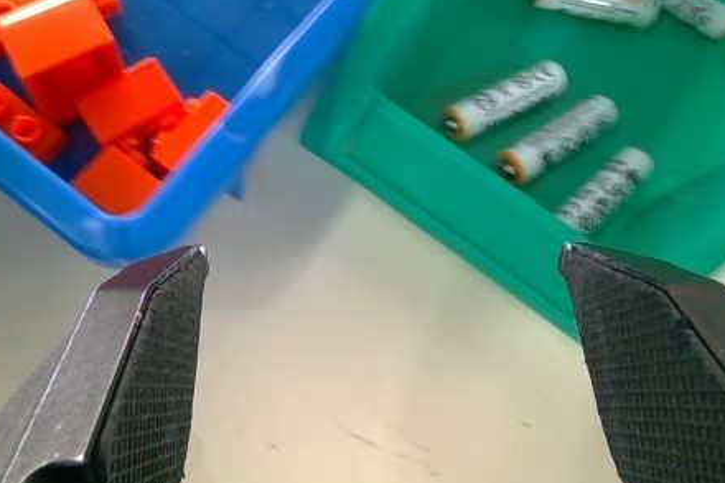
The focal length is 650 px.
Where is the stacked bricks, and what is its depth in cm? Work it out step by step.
Position in the image: (86, 51)
Edges: (38, 0), (84, 97)
Apparent size = √((84 - 38)² + (97 - 0)²) = 107 px
Real size ≈ 3.3 cm
Depth = focal length · real size / apparent size = 650 · 3.3 / 107 = 20.0 cm
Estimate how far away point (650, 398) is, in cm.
7.7
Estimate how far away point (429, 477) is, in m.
0.212
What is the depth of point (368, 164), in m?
0.221
